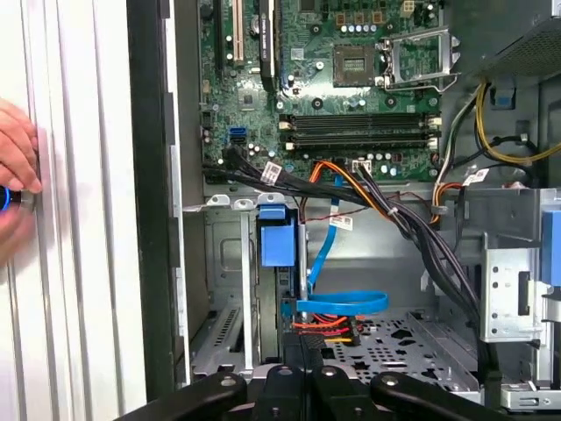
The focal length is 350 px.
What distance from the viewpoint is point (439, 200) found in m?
0.34

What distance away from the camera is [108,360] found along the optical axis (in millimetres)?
402

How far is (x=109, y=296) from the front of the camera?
1.299 feet

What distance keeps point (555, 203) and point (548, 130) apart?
0.19 m

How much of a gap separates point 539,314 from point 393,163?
0.19 metres

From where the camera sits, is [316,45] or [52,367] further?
[52,367]

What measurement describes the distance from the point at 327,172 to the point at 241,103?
11.4 cm

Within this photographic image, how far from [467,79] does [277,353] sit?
0.30m

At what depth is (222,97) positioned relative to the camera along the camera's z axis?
1.187 ft

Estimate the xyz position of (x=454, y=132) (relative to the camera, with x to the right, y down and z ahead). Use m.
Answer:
(0.180, -0.084, 0.354)

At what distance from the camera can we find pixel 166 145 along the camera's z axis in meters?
0.21

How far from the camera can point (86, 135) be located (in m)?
0.39

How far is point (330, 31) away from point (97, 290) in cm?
38.2

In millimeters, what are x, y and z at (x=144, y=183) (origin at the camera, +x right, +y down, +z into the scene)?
(-81, -19, 211)

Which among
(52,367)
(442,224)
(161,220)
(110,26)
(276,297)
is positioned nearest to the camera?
(161,220)

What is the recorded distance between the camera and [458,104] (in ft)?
1.19

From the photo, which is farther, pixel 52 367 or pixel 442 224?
pixel 52 367

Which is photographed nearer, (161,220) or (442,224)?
(161,220)

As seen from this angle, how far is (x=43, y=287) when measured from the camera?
39.9cm

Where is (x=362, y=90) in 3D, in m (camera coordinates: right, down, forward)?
(0.087, -0.128, 0.358)

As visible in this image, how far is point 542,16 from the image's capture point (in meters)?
0.22

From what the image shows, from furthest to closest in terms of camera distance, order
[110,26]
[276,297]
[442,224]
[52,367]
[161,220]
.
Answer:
[52,367] → [110,26] → [442,224] → [276,297] → [161,220]

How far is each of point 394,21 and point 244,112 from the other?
18.0 cm
